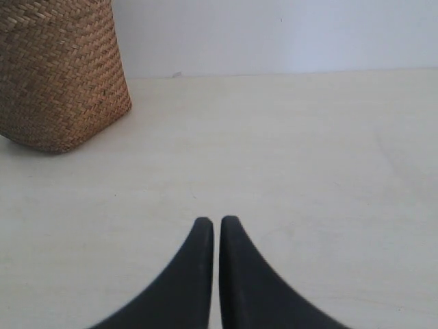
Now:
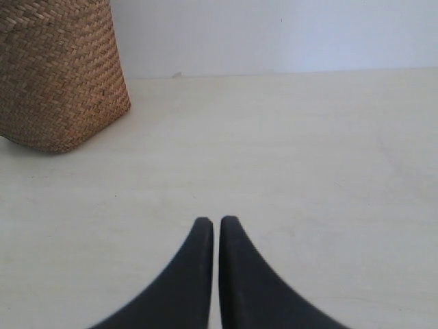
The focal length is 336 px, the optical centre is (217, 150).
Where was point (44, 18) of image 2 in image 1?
[45, 17]
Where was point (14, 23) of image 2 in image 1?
[15, 23]
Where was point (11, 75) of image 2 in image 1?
[12, 74]
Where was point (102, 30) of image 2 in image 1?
[103, 30]
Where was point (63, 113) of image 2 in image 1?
[64, 113]
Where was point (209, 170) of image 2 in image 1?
[209, 170]
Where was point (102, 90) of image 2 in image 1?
[103, 90]
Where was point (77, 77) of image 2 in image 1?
[78, 76]
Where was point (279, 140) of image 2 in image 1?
[280, 140]
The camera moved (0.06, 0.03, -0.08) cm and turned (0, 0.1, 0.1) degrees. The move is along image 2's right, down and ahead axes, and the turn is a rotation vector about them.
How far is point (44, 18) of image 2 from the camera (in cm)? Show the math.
Same point in image 1: (45, 17)
Lens distortion: small
With the camera's turn undone = (45, 17) rotated by (0, -0.1, -0.1) degrees = (44, 17)
Shift in y = 17 - 18 = -1 px, too small to triangulate
Depth ≈ 41.0 cm
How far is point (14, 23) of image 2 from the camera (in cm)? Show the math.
Same point in image 1: (15, 23)
Lens distortion: small
With the camera's turn undone = (15, 23) rotated by (0, -0.1, -0.1) degrees = (14, 23)
Shift in x = 14 - 14 = 0 px, too small to triangulate
Depth ≈ 40.0 cm
